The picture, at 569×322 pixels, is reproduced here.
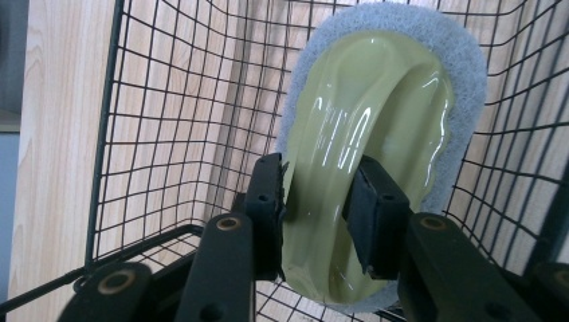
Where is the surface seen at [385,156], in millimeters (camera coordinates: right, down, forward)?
(34, -2, 98)

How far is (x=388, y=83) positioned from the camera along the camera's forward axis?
0.292 feet

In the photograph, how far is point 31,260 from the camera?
0.895 ft

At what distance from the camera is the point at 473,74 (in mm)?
98

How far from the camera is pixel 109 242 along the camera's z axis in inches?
9.44

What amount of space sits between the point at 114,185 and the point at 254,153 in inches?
5.14

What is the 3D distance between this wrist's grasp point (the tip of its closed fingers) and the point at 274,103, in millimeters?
73

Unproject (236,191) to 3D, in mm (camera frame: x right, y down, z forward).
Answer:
(-30, 19, 185)

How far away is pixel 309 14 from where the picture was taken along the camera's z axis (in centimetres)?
16.1

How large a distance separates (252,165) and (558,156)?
5.92 inches

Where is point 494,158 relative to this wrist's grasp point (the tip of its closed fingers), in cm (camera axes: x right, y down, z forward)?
(9.0, -0.9, 2.4)

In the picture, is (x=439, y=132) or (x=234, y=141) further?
(x=234, y=141)

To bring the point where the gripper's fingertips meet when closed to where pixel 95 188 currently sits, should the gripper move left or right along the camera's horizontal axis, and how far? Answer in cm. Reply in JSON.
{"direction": "left", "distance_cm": 8.7}

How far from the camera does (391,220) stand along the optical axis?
74 millimetres

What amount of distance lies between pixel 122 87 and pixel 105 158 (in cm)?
5.9

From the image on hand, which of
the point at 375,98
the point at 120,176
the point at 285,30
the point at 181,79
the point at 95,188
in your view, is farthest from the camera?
the point at 120,176

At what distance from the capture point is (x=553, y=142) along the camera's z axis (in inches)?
5.07

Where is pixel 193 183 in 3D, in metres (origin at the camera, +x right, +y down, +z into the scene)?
(-0.061, 0.015, 0.195)

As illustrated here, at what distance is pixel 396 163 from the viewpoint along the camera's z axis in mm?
97

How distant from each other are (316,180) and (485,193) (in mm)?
100

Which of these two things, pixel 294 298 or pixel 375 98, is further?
pixel 294 298

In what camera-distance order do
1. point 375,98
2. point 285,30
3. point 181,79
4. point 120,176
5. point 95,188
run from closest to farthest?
point 375,98 → point 95,188 → point 285,30 → point 181,79 → point 120,176

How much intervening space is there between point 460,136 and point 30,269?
36.7 centimetres

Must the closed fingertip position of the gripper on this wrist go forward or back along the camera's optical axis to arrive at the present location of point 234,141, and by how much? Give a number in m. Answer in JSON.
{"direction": "forward", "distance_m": 0.069}

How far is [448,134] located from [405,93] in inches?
0.85

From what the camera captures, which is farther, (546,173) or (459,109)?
(546,173)

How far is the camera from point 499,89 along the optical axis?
134mm
